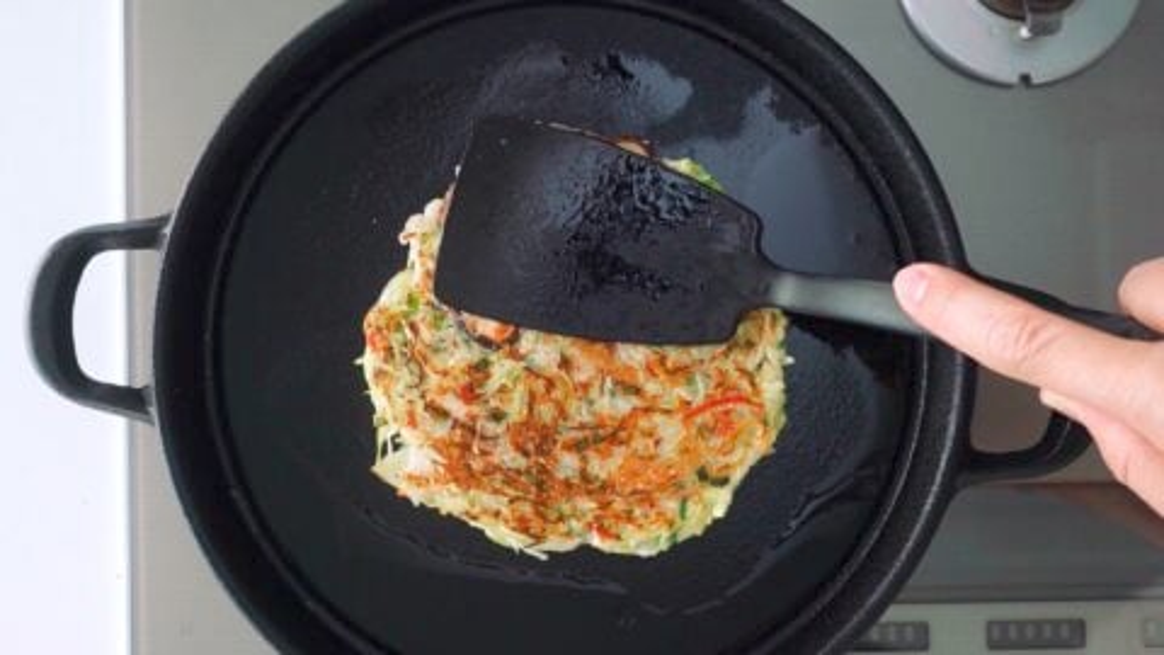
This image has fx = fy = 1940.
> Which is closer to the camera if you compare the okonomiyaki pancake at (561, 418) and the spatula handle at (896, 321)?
the spatula handle
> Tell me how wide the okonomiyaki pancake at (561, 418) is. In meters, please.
0.133 m
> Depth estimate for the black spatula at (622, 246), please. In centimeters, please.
60.6 cm
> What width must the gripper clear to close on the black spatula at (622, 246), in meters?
0.058 m
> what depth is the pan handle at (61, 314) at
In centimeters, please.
58.7 cm
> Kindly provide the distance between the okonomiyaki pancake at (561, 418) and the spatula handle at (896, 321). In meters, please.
0.135 m
